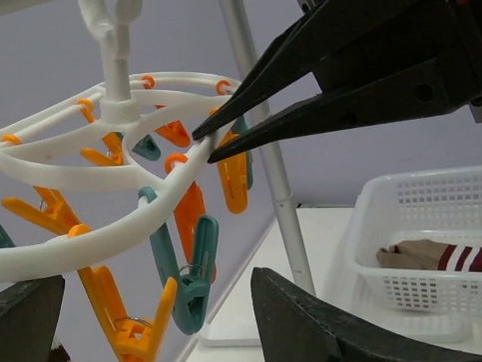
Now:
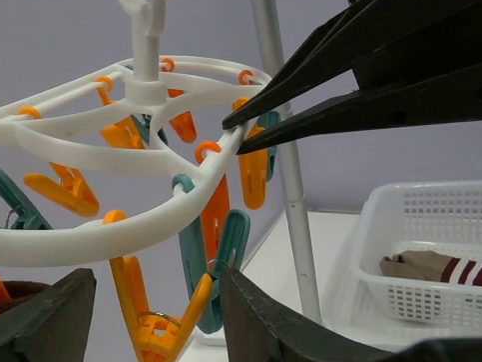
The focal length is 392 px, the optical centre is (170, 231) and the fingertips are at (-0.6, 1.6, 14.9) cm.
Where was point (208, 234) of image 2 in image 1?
[185, 241]
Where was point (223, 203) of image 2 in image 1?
[196, 210]
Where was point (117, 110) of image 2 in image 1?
[93, 130]
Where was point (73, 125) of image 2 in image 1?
[51, 148]
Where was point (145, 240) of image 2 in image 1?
[109, 250]
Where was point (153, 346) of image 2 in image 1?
[130, 349]
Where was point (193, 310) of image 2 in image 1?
[159, 312]
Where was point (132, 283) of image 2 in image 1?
[105, 291]
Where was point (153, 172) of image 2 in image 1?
[122, 187]
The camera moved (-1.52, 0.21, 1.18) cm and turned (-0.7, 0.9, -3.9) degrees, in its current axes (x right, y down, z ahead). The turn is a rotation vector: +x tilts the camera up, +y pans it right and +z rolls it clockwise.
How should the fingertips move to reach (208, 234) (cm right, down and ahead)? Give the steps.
Same point in image 1: (185, 241)
Lens distortion: small
With the camera's turn undone = (185, 241) rotated by (0.7, -0.9, 3.9) degrees = (178, 237)
Parallax in x = 178 - 208 = -30 px
Pixels from centre = 178 - 170 = 8 px
Depth = (focal length * move right - pixels from centre * move ahead) / parallax = (392 * (-1.52) - 8 * 1.18) / (-30) = (-595.84 - 9.44) / (-30) = -605.28 / (-30) = 20.2 cm
Right of the camera = (x - centre x) * depth / focal length = (208 - 170) * 20.2 / 392 = 2.0 cm
Down from the camera = (y - centre y) * depth / focal length = (234 - 231) * 20.2 / 392 = 0.2 cm
From the fingertips = (right, down, depth) - fingertips = (2.0, 0.2, 20.2) - (-0.6, 1.6, 14.9) = (2.6, -1.4, 5.3) cm
Between the fingers? no
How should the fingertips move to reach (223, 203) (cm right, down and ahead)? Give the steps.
Same point in image 1: (196, 210)
Lens distortion: small
With the camera's turn undone = (196, 210) rotated by (0.7, -0.9, 3.9) degrees = (191, 207)
Parallax in x = 191 - 223 = -32 px
Pixels from centre = 191 - 170 = 21 px
Depth = (focal length * move right - pixels from centre * move ahead) / parallax = (392 * (-1.52) - 21 * 1.18) / (-32) = (-595.84 - 24.78) / (-32) = -620.62 / (-32) = 19.4 cm
Right of the camera = (x - centre x) * depth / focal length = (223 - 170) * 19.4 / 392 = 2.6 cm
Down from the camera = (y - centre y) * depth / focal length = (203 - 231) * 19.4 / 392 = -1.4 cm
From the fingertips = (right, down, depth) - fingertips = (2.6, -1.4, 19.4) - (-0.6, 1.6, 14.9) = (3.2, -3.0, 4.5) cm
Between the fingers? no
